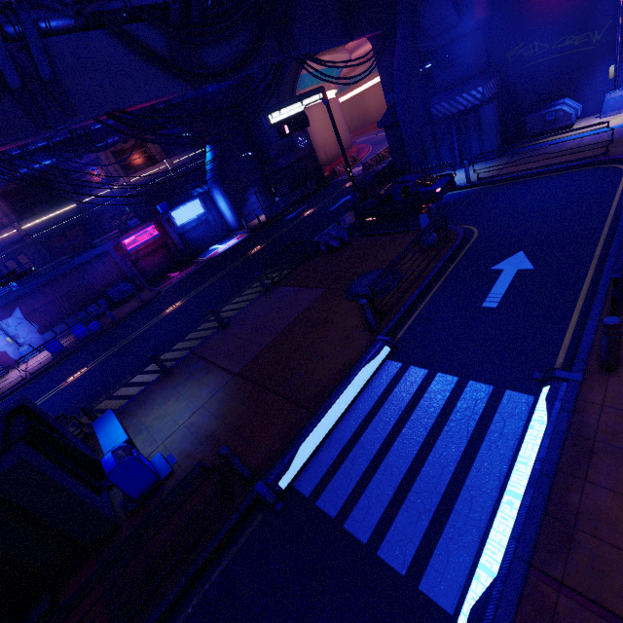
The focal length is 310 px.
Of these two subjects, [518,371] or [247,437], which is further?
[247,437]

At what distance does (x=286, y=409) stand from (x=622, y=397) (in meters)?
6.46

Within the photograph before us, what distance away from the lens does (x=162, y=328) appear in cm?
1762

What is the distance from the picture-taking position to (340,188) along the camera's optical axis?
29.9 meters

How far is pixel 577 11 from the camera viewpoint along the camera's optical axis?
591 inches

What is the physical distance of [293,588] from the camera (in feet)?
16.1

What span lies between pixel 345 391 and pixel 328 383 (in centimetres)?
60

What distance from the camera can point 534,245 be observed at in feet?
31.7

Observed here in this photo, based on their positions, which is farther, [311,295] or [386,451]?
[311,295]

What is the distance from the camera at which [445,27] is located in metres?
15.9

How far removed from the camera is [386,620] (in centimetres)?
417

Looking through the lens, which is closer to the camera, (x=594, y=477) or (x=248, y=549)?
(x=594, y=477)

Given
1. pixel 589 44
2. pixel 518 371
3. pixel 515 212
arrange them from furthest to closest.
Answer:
pixel 589 44 > pixel 515 212 > pixel 518 371

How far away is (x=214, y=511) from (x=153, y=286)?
25611 mm

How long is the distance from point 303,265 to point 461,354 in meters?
10.2

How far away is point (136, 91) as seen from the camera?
1022 centimetres

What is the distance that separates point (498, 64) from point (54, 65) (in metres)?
21.5

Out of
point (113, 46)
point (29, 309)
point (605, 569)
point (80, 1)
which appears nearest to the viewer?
point (605, 569)

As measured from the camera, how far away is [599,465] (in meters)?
4.43

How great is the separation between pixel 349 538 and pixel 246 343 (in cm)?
768

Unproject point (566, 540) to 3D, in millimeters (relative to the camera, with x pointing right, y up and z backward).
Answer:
(3230, -2909, -3953)

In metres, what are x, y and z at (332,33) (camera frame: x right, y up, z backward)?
(1.04, 13.81, -15.48)

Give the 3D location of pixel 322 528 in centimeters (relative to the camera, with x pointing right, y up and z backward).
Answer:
(20, -379, -545)
